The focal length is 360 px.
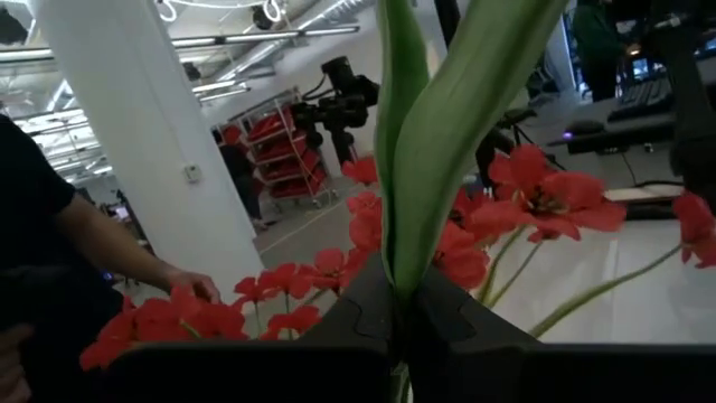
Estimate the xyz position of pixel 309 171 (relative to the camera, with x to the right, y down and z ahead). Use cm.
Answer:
(-74.3, -46.1, 520.6)

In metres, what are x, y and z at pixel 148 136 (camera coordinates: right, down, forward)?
(-1.380, -0.441, 2.338)

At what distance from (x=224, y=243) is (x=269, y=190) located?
2.666 meters

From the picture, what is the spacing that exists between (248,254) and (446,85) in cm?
288.6

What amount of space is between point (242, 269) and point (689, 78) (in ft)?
8.827

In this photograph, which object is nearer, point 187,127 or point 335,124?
point 335,124

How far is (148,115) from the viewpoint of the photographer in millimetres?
2325

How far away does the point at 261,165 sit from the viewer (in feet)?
16.648

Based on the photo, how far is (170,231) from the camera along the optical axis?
98.55 inches

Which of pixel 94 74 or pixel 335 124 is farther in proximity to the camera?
pixel 94 74

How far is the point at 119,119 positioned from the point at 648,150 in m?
2.702

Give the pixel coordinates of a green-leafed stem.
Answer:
(435,133)

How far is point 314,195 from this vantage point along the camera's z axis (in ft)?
17.395

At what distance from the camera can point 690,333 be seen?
0.427m

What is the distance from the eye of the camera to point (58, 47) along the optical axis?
2.168 meters

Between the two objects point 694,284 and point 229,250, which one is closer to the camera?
point 694,284

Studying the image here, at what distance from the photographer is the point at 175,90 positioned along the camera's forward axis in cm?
240.3

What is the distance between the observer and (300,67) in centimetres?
554.3
